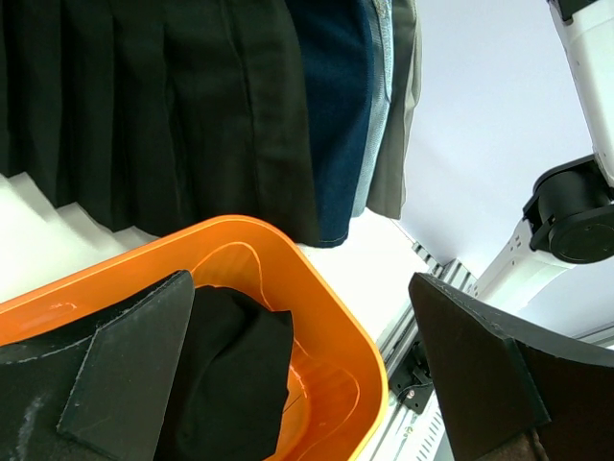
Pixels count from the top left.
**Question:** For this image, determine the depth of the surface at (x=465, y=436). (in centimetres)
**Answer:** 10.0 centimetres.

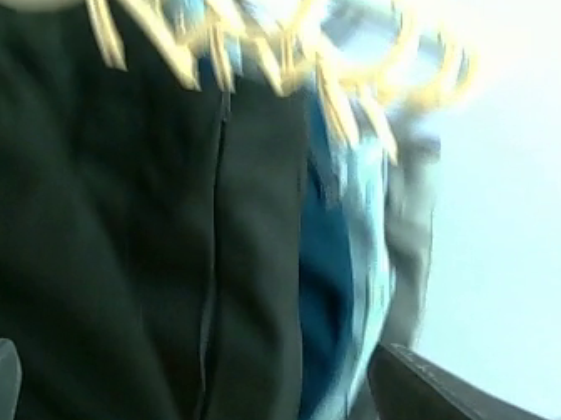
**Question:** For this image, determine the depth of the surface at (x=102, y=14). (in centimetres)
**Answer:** 32.3 centimetres.

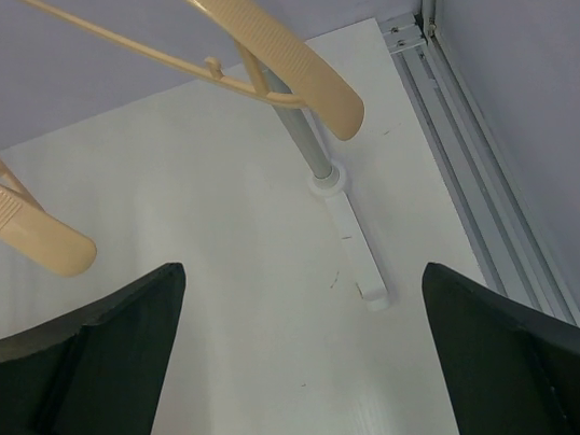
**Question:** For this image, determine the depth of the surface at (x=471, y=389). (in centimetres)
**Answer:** 10.5 centimetres.

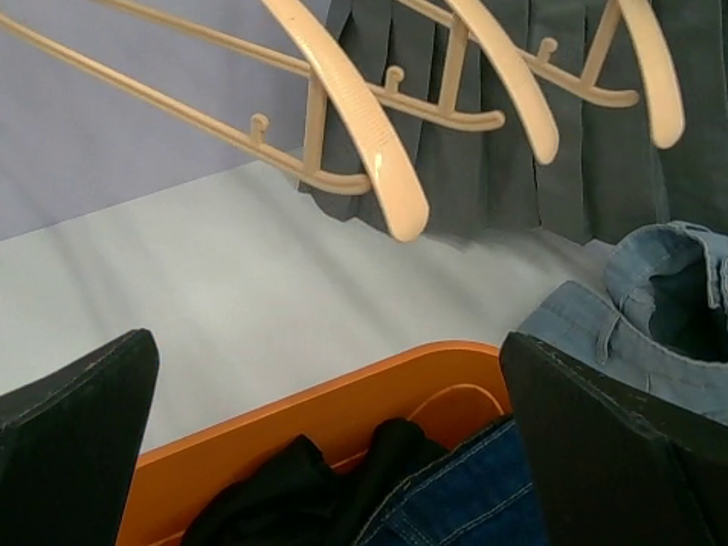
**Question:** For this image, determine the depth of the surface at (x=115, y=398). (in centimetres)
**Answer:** 11.8 centimetres.

